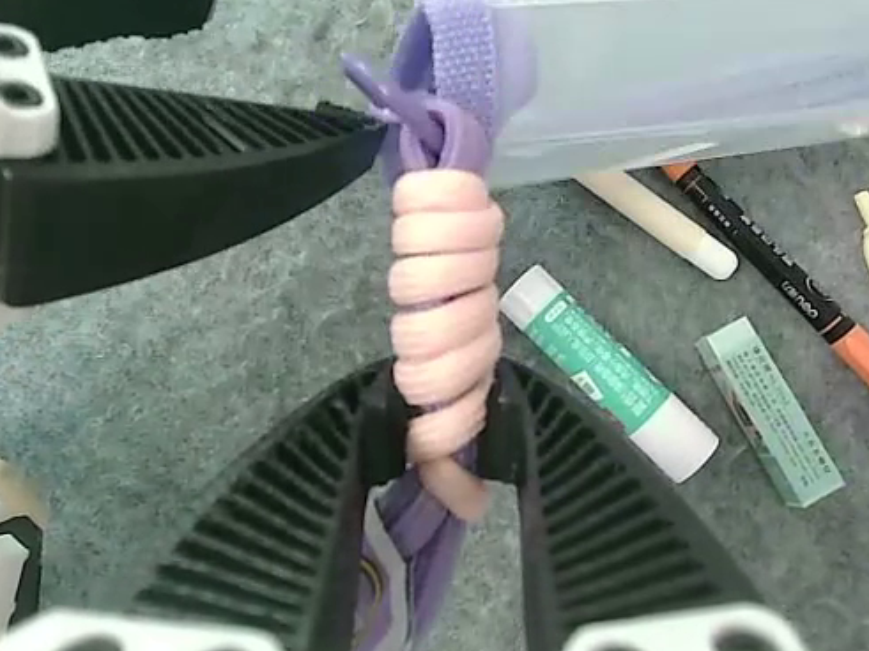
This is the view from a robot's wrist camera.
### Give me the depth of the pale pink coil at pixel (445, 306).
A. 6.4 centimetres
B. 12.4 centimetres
B

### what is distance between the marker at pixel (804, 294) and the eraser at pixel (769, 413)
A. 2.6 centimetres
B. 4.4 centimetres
B

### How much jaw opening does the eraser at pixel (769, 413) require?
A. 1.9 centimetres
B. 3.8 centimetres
A

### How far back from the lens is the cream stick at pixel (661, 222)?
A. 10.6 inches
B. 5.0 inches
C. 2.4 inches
A

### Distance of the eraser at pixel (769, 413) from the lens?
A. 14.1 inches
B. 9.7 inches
B

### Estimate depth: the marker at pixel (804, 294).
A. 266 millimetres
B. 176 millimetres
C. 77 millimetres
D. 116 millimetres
A

